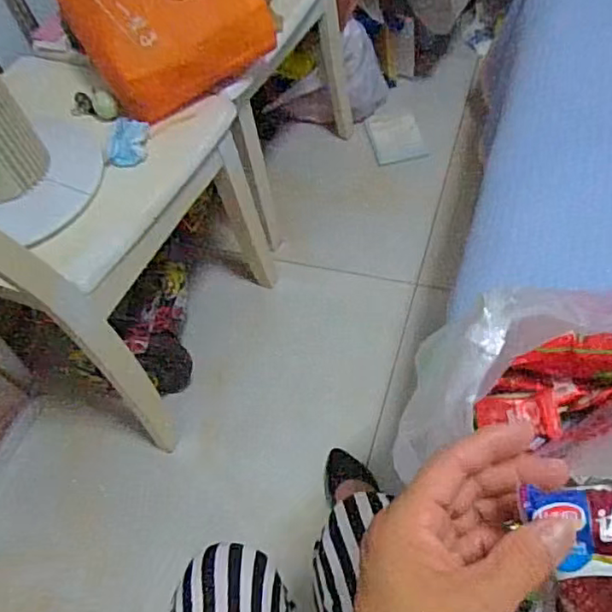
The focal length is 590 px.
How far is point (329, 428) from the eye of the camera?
4.109 ft

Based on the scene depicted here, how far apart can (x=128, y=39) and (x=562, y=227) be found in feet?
2.095

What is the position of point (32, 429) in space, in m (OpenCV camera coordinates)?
(-0.486, 0.223, 1.099)

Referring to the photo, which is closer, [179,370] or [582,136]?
[582,136]

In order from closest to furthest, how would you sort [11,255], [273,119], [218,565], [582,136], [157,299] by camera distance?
[218,565], [11,255], [582,136], [157,299], [273,119]

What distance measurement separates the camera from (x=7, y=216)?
81.1 cm

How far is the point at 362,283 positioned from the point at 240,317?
0.289 meters

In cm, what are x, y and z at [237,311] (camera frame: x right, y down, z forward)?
(-13.5, 1.3, 120.9)

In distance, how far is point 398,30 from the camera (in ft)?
4.732

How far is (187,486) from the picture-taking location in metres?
1.080

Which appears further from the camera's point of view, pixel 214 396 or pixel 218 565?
pixel 214 396

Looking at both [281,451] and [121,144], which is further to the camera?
[281,451]

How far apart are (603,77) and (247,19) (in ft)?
1.770

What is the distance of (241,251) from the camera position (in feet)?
3.900

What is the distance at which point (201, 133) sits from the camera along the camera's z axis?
91.1 cm

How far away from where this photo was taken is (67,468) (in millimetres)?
1062

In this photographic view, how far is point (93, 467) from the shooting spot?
1054 millimetres

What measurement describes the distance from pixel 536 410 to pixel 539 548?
0.303 metres

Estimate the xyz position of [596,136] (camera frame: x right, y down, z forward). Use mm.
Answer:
(395, -230, 778)

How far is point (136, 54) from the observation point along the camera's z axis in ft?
2.836

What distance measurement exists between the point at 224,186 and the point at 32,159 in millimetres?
273

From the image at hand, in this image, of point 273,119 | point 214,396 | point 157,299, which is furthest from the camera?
point 273,119
